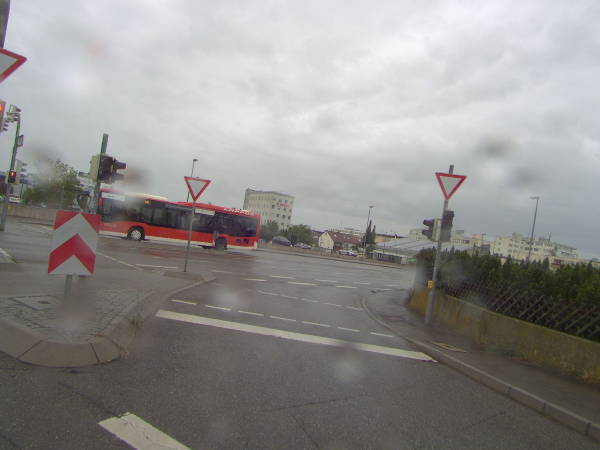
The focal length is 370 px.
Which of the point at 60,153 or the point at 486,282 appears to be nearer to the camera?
the point at 60,153

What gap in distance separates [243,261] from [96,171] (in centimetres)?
1361

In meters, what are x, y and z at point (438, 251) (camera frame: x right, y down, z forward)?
(4.70, 0.85, 12.54)

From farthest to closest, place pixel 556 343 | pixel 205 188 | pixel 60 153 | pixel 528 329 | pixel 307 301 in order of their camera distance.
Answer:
pixel 205 188
pixel 307 301
pixel 528 329
pixel 556 343
pixel 60 153

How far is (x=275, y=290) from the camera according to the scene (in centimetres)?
1229

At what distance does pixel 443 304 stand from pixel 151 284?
25.8 ft

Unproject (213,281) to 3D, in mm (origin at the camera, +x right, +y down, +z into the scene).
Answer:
(-2781, 1735, 11838)

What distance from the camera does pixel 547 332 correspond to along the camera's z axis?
677 cm

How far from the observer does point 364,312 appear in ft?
36.2

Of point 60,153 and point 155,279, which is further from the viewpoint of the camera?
point 155,279

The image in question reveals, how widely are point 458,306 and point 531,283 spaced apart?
2.30 meters

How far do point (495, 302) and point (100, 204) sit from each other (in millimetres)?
21482

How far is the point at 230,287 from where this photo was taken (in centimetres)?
1088

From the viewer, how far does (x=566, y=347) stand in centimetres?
638

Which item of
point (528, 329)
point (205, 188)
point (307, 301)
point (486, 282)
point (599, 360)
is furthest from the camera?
point (205, 188)

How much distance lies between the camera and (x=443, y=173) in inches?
401

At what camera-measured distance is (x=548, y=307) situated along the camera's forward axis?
7.07m

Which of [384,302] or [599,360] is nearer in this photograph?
[599,360]

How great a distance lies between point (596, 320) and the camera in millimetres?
6054

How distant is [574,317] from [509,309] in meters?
1.31

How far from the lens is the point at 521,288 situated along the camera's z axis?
7567mm

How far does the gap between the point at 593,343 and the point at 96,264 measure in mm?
7617

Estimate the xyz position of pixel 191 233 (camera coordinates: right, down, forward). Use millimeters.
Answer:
(-7597, 581, 25746)
